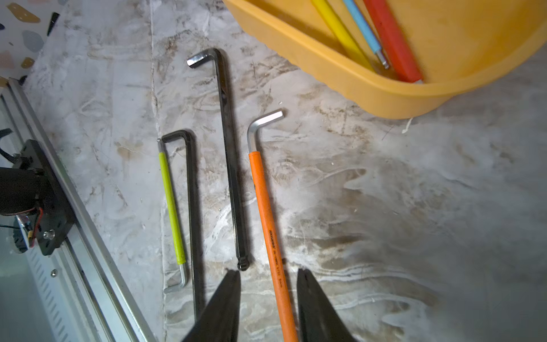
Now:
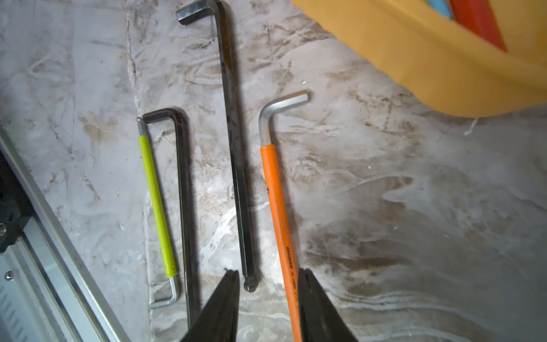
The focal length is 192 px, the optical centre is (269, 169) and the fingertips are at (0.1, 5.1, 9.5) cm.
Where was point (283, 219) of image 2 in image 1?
[267, 210]
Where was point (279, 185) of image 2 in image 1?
[264, 182]
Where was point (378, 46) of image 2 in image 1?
[329, 76]
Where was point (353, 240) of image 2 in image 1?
[323, 223]
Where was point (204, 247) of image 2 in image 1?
[207, 238]
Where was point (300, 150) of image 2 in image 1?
[279, 154]
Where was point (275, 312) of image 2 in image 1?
[264, 289]
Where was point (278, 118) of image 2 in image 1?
[262, 131]
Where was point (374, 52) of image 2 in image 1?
[327, 80]
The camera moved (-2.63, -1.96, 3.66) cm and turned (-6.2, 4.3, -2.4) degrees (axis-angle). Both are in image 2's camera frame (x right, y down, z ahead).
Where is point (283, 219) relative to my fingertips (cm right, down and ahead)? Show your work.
Same point in image 1: (267, 210)
Lens distortion: small
With the camera's turn undone = (267, 210) rotated by (6.2, -4.3, 2.4) degrees = (251, 188)
Disparity in x = 251 - 283 = -32 px
Pixels from centre = 251 - 269 = -18 px
Depth = (focal length * move right - pixels from centre * move ahead) / disparity = (192 * (-2.63) - (-18) * 3.66) / (-32) = (-504.96 - (-65.88)) / (-32) = -439.08 / (-32) = 13.7 cm
Right of the camera ≈ 1.0 cm
Down from the camera ≈ 3.3 cm
From the fingertips = (right, down, depth) - fingertips = (1.0, 3.3, 13.7) - (0.1, 5.1, 9.5) = (0.9, -1.8, 4.2) cm
Would the fingertips close on that exact spot? no
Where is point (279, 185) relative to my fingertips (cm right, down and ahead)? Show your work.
Same point in image 1: (264, 182)
Lens distortion: small
With the camera's turn undone = (264, 182) rotated by (6.2, -4.3, 2.4) degrees = (249, 161)
Disparity in x = 249 - 279 = -30 px
Pixels from centre = 249 - 269 = -20 px
Depth = (focal length * move right - pixels from centre * move ahead) / disparity = (192 * (-2.63) - (-20) * 3.66) / (-30) = (-504.96 - (-73.2)) / (-30) = -431.76 / (-30) = 14.4 cm
Right of the camera = (x - centre x) * depth / focal length = (279 - 269) * 14.4 / 192 = 0.8 cm
Down from the camera = (y - centre y) * depth / focal length = (185 - 169) * 14.4 / 192 = 1.2 cm
From the fingertips = (right, down, depth) - fingertips = (0.8, 1.2, 14.4) - (0.1, 5.1, 9.5) = (0.7, -3.9, 4.9) cm
Would the fingertips close on that exact spot? no
